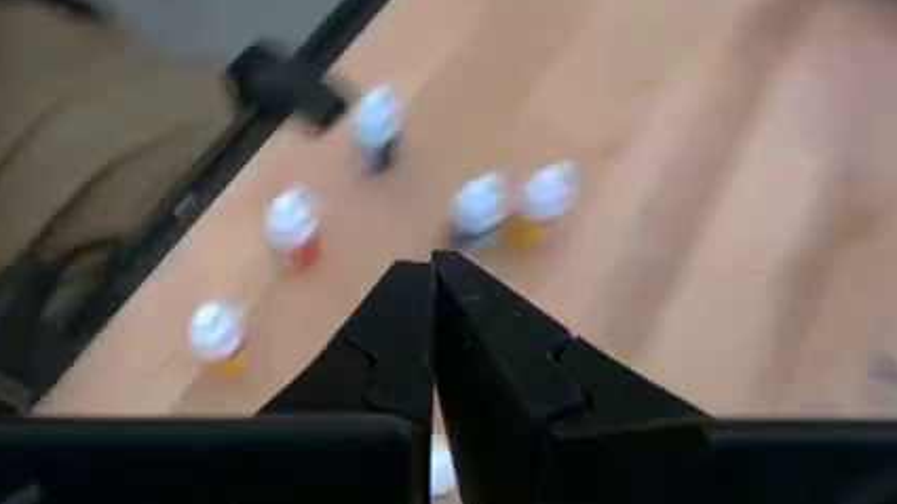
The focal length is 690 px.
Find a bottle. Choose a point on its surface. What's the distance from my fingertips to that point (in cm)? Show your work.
Where the fingertips would meet: at (431, 275), depth: about 10.9 cm
Bottle: at (218, 327), depth: about 23.5 cm
Forward = object depth - fingertip depth = 23.5 - 10.9 = 12.6 cm
Right of the fingertips: about -6.1 cm
Down from the fingertips: about 3.9 cm
Total distance = sqrt(forward^2 + right^2 + down^2) = sqrt(12.6^2 + (-6.1)^2 + 3.9^2) = 14.5 cm
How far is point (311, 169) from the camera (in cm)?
30.9
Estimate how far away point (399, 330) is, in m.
0.08
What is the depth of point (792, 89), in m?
0.33
